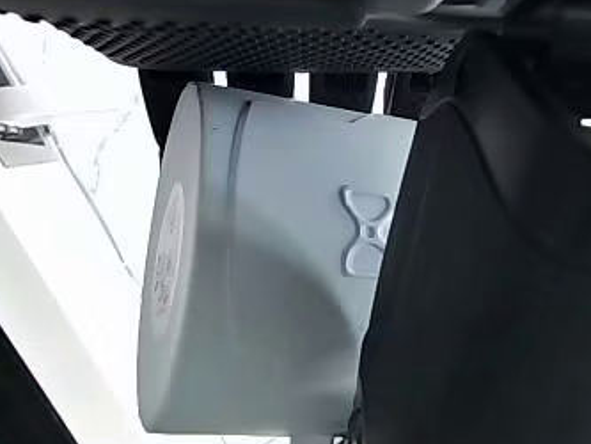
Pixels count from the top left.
Operator: Estimate the distance from the camera to point column 359, row 309. Measure in mm.
Robot: 91
Operator: Is point column 526, row 423 in excess of 30 millimeters from the lens? True or false?
Robot: true
Operator: Determine whether point column 531, row 414 is positioned at a distance of less than 32 millimeters from the camera. True or false?
Robot: false
